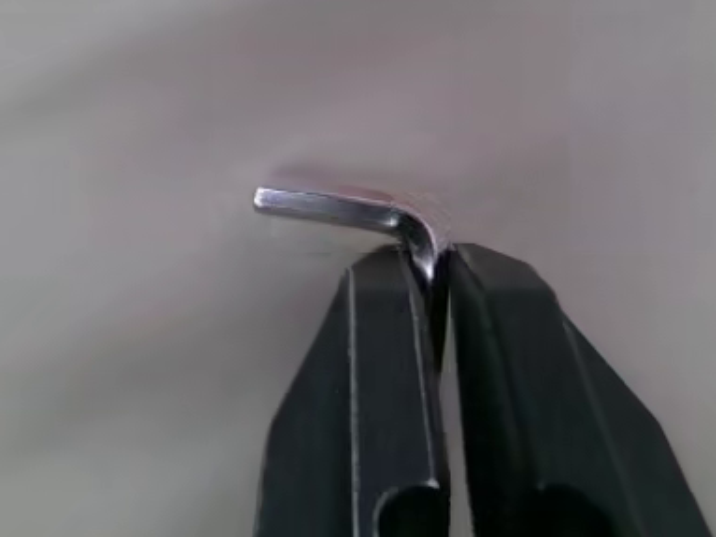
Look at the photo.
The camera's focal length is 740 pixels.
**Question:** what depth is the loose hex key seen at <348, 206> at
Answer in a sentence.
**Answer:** The z-distance from the camera to the loose hex key seen at <348, 206> is 105 mm.

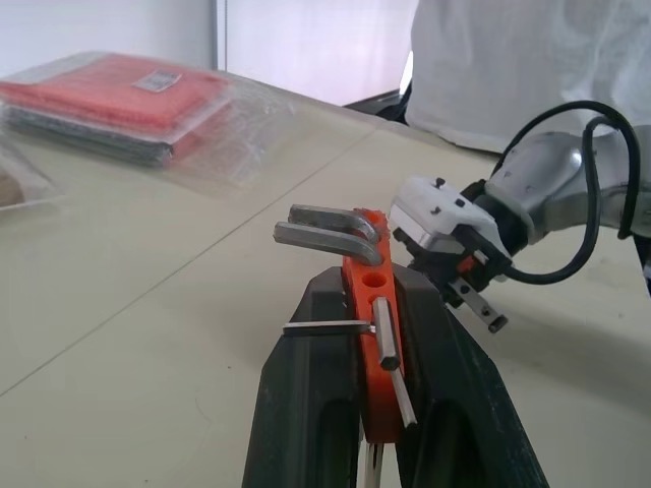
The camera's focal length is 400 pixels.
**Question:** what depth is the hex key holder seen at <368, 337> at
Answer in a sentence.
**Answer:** The z-distance from the camera to the hex key holder seen at <368, 337> is 68 mm.

